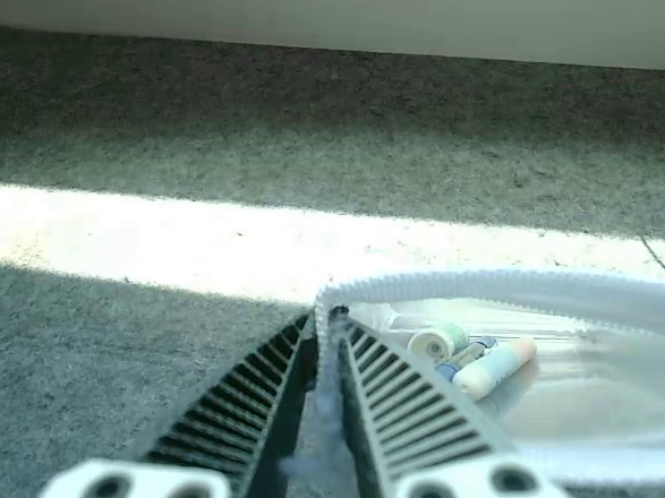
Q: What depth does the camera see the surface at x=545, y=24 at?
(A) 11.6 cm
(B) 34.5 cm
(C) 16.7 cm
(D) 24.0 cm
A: (B) 34.5 cm
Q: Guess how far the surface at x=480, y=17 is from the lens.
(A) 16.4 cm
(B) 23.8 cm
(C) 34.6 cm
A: (C) 34.6 cm
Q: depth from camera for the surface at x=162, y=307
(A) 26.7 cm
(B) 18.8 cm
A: (A) 26.7 cm
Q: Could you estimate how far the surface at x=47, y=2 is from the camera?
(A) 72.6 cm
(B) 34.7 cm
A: (B) 34.7 cm
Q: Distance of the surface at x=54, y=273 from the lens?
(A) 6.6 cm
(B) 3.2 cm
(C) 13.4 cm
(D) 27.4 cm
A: (D) 27.4 cm
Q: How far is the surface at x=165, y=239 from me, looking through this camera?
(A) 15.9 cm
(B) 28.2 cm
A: (B) 28.2 cm
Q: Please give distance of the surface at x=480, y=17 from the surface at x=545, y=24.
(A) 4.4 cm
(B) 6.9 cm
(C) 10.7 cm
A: (A) 4.4 cm
